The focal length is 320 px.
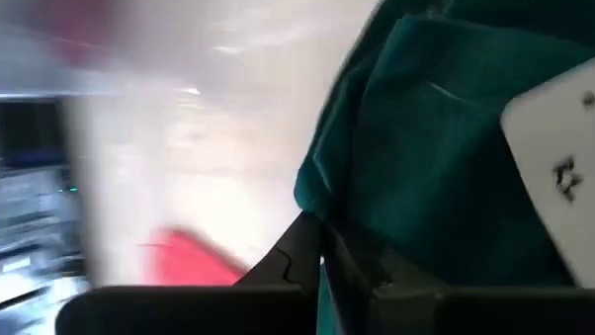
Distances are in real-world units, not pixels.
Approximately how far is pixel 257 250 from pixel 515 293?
0.208m

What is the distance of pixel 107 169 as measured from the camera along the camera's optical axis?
34.1 cm

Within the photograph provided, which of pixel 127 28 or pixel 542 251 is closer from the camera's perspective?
pixel 542 251

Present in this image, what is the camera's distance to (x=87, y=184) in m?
0.376

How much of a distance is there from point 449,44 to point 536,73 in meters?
0.027

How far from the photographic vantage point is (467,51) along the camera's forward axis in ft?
0.348

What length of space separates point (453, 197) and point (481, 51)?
48 mm

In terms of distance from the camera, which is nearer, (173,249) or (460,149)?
(460,149)

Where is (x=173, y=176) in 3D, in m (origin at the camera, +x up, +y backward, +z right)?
(-0.008, -0.276, -0.108)

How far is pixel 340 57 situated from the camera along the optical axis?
0.173 m

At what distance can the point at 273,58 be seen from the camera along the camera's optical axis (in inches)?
7.79

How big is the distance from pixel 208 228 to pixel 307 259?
0.208 meters

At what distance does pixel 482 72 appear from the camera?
10.3cm

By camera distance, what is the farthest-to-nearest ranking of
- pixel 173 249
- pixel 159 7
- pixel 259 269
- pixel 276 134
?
pixel 173 249 > pixel 159 7 > pixel 276 134 > pixel 259 269

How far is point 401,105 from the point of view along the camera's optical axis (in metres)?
0.113

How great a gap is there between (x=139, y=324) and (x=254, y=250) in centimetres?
20.4

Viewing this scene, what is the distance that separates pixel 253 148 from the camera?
0.219 metres

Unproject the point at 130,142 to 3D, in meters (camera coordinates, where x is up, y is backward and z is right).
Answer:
(0.024, -0.306, -0.161)

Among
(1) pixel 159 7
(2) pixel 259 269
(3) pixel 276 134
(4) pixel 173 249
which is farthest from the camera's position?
(4) pixel 173 249

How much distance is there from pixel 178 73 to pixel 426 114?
0.205m

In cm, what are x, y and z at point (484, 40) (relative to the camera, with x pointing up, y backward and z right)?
(4.1, -10.4, 6.1)

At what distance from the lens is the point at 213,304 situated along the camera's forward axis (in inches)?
1.33

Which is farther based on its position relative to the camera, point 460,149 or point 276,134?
point 276,134
